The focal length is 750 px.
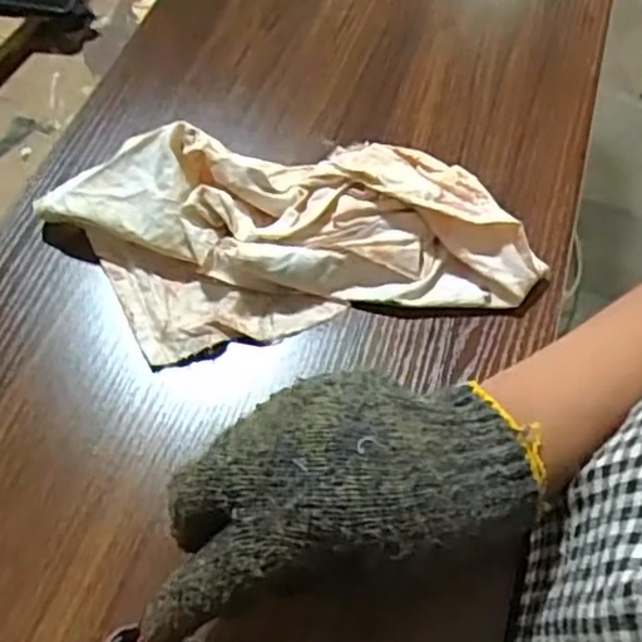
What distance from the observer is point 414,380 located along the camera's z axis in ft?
1.29

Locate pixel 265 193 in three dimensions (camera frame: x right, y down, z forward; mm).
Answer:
(-31, -72, 421)

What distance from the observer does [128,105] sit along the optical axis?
497 millimetres

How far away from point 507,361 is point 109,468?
0.695ft

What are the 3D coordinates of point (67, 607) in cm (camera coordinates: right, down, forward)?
(-11.1, 12.6, 32.8)

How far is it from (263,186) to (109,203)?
0.284 feet

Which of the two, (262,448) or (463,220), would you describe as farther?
(463,220)

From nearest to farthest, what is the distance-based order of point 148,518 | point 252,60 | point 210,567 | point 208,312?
point 210,567 < point 148,518 < point 208,312 < point 252,60

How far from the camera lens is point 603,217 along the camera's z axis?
1.96 meters

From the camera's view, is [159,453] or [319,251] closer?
[159,453]

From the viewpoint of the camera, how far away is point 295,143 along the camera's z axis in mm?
489

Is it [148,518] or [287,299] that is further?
[287,299]

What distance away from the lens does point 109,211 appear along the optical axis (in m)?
0.42

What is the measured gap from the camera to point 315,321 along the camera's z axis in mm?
407

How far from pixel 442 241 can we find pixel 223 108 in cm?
18.9

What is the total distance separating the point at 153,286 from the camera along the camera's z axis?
41.6 centimetres

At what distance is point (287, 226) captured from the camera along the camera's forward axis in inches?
16.24

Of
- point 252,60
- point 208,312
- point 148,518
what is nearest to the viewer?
point 148,518

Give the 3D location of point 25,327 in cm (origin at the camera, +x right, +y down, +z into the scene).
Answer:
(-15.9, 0.4, 40.2)

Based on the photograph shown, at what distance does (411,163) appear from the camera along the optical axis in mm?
442

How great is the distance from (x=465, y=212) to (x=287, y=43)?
0.722 feet

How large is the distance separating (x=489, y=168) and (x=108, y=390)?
0.27 meters

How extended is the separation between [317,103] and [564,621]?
14.60 inches
